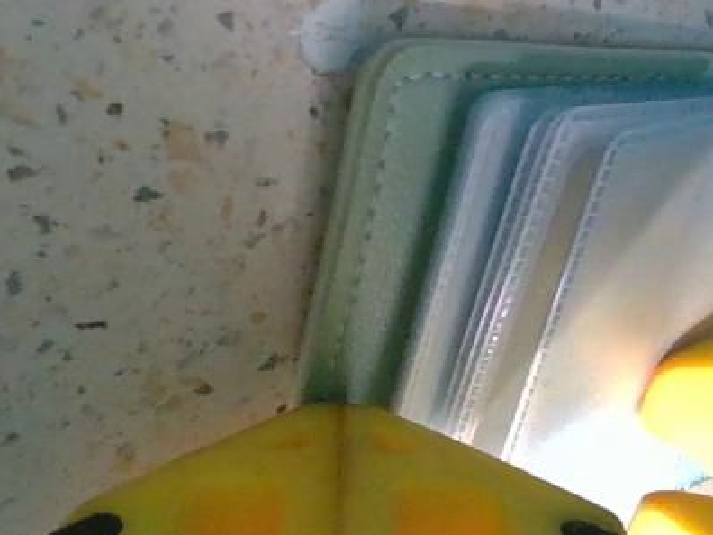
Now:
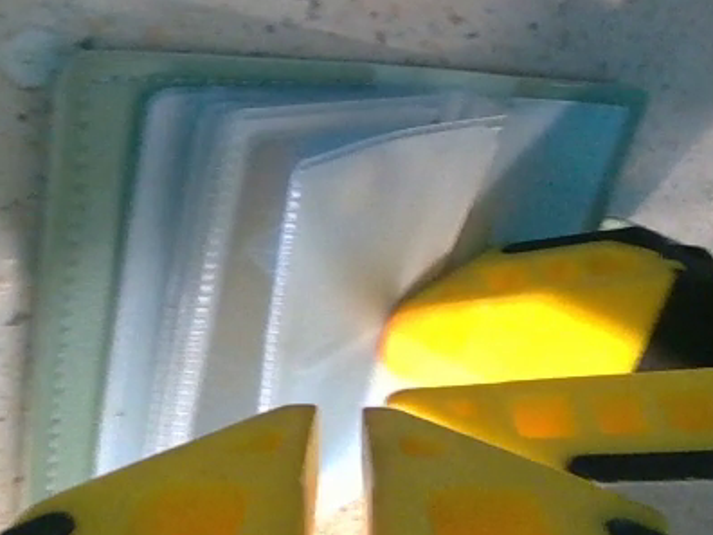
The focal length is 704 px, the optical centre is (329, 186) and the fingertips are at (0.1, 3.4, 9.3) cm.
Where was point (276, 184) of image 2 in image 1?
[580, 202]
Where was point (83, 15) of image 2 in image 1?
out of view
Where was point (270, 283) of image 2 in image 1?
[549, 312]
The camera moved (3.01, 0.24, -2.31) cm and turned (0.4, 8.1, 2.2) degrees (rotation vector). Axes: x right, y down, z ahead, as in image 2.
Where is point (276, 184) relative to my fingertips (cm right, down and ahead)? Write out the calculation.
Same point in image 1: (580, 202)
Lens distortion: small
With the camera's turn undone = (580, 202) rotated by (-0.4, -8.1, -2.2) degrees = (473, 199)
Shift in x = 473 - 276 = 197 px
Pixels from centre = 473 - 329 = 144 px
Depth = (focal length · move right - pixels from centre · move ahead) / shift = (704 · 3.01 - 144 · (-2.31)) / 197 = (2119.04 - (-332.64)) / 197 = 2451.68 / 197 = 12.4 cm
Right of the camera = (x - centre x) · depth / focal length = (276 - 329) · 12.4 / 704 = -0.9 cm
Down from the camera = (y - centre y) · depth / focal length = (184 - 186) · 12.4 / 704 = 0.0 cm
From the fingertips = (right, down, depth) - fingertips = (-0.9, 0.0, 12.4) - (0.1, 3.4, 9.3) = (-1.0, -3.4, 3.1) cm
Between the fingers? no
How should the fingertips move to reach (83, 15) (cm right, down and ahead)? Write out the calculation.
Same point in image 1: out of view, so can't triangulate
Depth by eye ≈ 9.6 cm
Right of the camera = (x - centre x) · depth / focal length = (83 - 329) · 9.6 / 704 = -3.4 cm
Down from the camera = (y - centre y) · depth / focal length = (15 - 186) · 9.6 / 704 = -2.3 cm
From the fingertips = (right, down, depth) - fingertips = (-3.4, -2.3, 9.6) - (0.1, 3.4, 9.3) = (-3.5, -5.7, 0.3) cm
Between the fingers? no
